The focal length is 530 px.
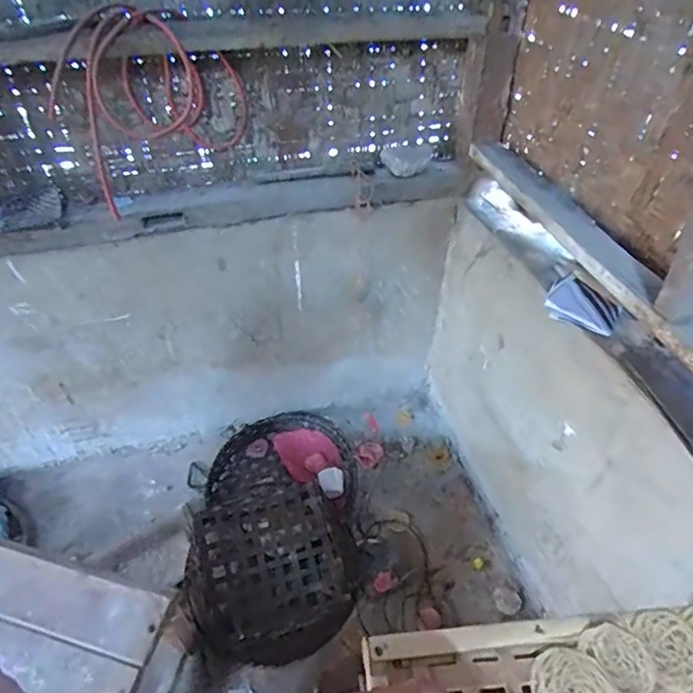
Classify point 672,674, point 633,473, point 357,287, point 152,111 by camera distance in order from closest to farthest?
point 672,674 → point 633,473 → point 152,111 → point 357,287

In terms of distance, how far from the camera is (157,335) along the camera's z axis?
1.34 metres

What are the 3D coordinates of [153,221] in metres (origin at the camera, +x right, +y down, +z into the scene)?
(-0.428, -0.279, 1.155)

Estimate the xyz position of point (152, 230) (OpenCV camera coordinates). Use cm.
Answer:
(-43.1, -25.7, 115.6)

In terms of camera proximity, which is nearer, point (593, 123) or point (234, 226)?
point (593, 123)

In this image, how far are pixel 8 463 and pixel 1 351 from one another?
15.50 inches

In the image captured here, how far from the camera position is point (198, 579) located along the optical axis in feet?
4.18

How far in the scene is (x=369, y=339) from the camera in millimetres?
1568

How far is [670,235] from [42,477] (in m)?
1.65

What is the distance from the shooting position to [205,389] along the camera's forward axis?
152.7 centimetres

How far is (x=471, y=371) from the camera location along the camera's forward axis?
145.3 cm

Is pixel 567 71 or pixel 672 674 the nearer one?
pixel 672 674

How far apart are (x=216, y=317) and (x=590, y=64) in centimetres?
98.7

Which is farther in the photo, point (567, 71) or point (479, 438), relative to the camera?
point (479, 438)

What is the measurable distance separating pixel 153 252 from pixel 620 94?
978 mm

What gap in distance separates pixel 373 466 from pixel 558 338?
744 millimetres

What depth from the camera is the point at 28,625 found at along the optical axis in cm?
99.6

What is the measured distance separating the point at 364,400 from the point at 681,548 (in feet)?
3.23

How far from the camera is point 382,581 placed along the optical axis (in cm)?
136.3

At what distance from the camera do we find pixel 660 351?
3.039ft

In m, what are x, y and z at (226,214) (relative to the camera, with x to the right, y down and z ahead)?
(-0.272, -0.298, 1.175)

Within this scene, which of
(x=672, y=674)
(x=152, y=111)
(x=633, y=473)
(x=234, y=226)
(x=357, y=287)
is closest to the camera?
(x=672, y=674)

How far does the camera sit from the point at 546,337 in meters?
1.10
